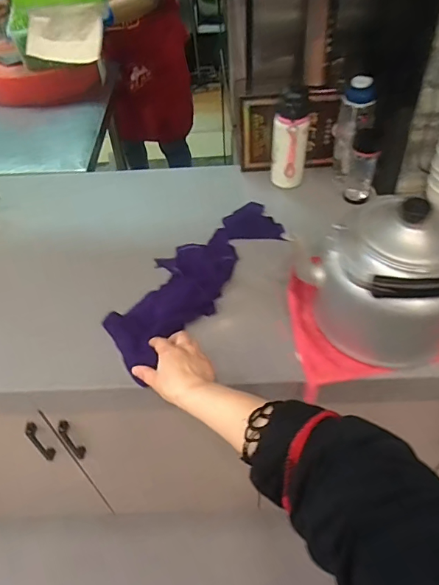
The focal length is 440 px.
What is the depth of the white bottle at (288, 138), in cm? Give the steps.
Edges: (294, 87), (285, 189)
Physical span: about 21.5 cm
Apparent span = sqrt((294 - 285)^2 + (189 - 87)^2) = 102 px
Depth = focal length * physical span / apparent span = 440 * 21.5 / 102 = 92.7 cm
